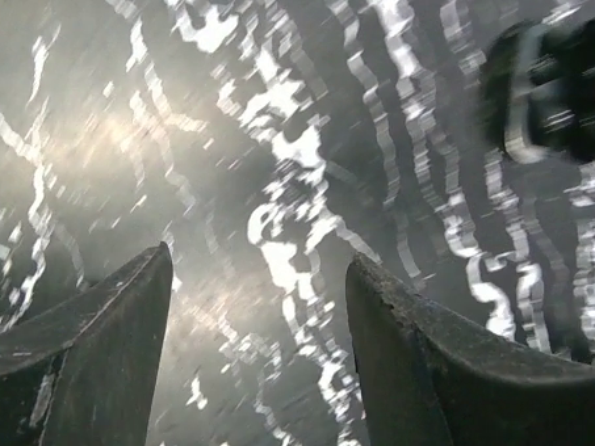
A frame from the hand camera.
Is it the case that the point at <444, 38> is closer to the camera than the point at <40, 361>?
No.
Please verify whether the lens is less than 500 mm from the point at <405, 21>.
Yes.
Estimate how far the point at <415, 383> lies from the point at <147, 135> in the physical scene. Answer in a sentence.
From the point at <147, 135> to the point at <415, 383> it is 217 mm.
I need to know: is the point at <415, 383> over 200 mm from the camera?
No.
Depth of the point at <147, 135> from the viewer? Answer in a sentence.
The range from the camera to the point at <147, 135> is 261 mm.
Depth to the point at <357, 421>, please. Answer in a sentence.
The estimated depth of the point at <357, 421> from the camera is 323 mm.
what is distance between the point at <405, 21> and the point at <444, 38>
Answer in a sentence.
The distance separating the point at <405, 21> and the point at <444, 38> is roughly 35 mm.
Is the separation between the point at <585, 307> and the camera under 750 mm?
Yes.
